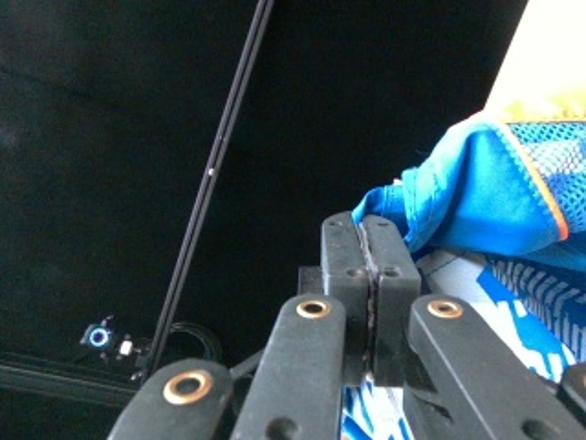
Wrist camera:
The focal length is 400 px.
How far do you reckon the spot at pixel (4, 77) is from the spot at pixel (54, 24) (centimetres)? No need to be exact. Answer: about 21 cm
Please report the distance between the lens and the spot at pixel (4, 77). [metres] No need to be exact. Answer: about 1.16 m
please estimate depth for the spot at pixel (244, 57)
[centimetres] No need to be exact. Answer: about 119 cm
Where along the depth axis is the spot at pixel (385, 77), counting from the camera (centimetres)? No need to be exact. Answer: about 126 cm
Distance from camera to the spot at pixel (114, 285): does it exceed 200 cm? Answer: no
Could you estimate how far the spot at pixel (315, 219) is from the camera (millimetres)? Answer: about 1368 mm
